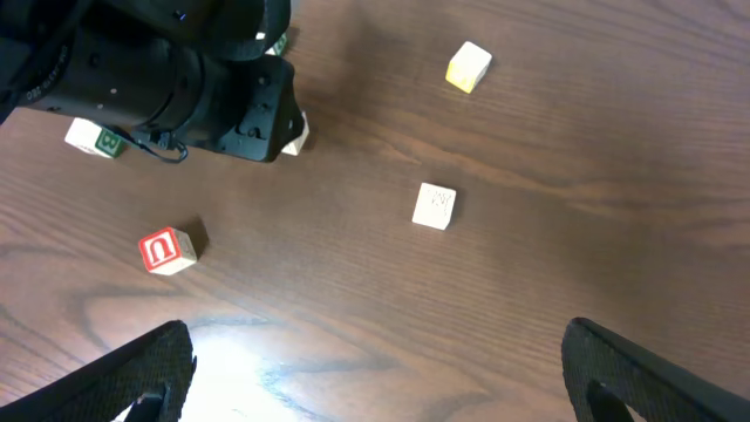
Prompt: Which side, right or left, should the arm veer to deliberately nudge the red-printed block located at [168, 251]?
Response: Left

Prompt: Counting the pale block located at [436, 199] and the red-printed block located at [168, 251], how many lie further left in the image than the red-printed block located at [168, 251]: none or one?
Response: None

